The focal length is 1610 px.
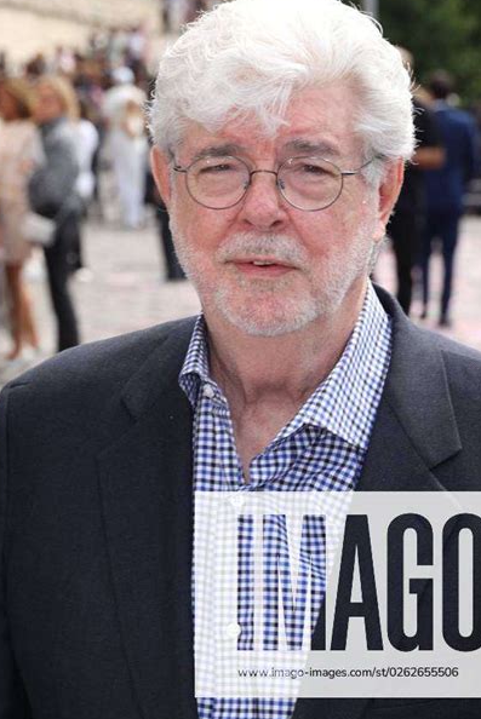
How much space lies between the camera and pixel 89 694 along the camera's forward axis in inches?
86.7

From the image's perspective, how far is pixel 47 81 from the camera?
34.6ft

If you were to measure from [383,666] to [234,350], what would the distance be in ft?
1.64

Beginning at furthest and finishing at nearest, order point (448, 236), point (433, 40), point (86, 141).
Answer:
point (433, 40) → point (86, 141) → point (448, 236)

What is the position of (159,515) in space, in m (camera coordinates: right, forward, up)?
(-0.11, 2.27, -0.22)

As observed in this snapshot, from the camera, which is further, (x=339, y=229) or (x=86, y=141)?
(x=86, y=141)

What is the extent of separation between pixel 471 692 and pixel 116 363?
0.72m

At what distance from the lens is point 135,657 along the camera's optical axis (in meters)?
2.19

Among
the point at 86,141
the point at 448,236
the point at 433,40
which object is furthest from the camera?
the point at 433,40

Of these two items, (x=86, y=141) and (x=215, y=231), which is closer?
(x=215, y=231)

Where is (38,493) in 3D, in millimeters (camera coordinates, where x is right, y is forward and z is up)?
(-289, 2301, -191)

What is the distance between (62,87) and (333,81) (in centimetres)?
852

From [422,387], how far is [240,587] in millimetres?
389

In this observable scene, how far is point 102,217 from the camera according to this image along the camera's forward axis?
2428 centimetres

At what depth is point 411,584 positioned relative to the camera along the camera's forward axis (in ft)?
7.23

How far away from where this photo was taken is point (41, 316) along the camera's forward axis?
45.0ft

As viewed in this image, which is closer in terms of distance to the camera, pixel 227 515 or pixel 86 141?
pixel 227 515

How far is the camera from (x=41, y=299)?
15.1 meters

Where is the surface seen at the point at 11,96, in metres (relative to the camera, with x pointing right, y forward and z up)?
(-1.44, 10.15, 1.66)

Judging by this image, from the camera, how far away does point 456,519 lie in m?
2.21

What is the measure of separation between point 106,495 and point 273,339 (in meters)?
0.33

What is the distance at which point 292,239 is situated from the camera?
2.22 metres

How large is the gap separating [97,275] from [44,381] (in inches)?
582
